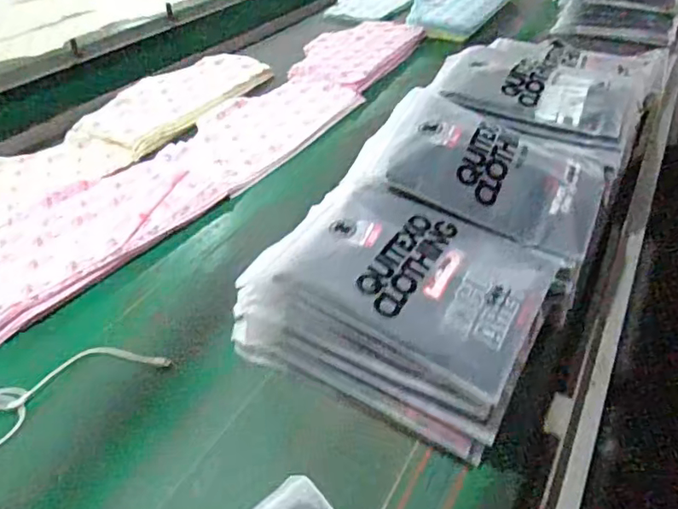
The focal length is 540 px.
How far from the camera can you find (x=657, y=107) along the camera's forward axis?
1.300 meters

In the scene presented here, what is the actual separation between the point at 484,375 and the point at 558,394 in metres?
0.184

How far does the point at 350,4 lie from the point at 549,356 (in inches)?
72.41

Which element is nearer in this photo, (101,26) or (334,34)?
(334,34)

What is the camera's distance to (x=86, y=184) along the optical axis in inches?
43.00

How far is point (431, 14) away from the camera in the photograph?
188.7cm

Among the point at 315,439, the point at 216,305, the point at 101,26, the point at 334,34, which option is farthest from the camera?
the point at 101,26

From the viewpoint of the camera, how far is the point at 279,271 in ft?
2.205

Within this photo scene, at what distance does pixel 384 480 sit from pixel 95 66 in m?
1.819

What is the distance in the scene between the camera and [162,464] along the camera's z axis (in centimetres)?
63.3

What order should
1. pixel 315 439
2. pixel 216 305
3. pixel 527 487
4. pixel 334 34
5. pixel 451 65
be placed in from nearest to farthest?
1. pixel 527 487
2. pixel 315 439
3. pixel 216 305
4. pixel 451 65
5. pixel 334 34

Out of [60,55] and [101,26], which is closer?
[60,55]

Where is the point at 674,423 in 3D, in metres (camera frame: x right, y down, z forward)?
(0.392, 0.197, 0.635)

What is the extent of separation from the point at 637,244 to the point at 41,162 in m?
1.219

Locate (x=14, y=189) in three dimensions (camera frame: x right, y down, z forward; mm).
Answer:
(-678, -136, 1135)

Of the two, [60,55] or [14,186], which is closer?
[14,186]

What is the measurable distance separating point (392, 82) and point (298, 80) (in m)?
0.266

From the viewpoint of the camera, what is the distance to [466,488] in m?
0.612

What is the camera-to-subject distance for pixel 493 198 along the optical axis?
766 mm

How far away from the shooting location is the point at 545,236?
739 millimetres

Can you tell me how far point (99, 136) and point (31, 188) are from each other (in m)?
0.216

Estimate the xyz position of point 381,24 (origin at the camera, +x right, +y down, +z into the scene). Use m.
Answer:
(0.148, -0.800, 1.889)

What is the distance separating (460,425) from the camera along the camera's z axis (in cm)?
61.5
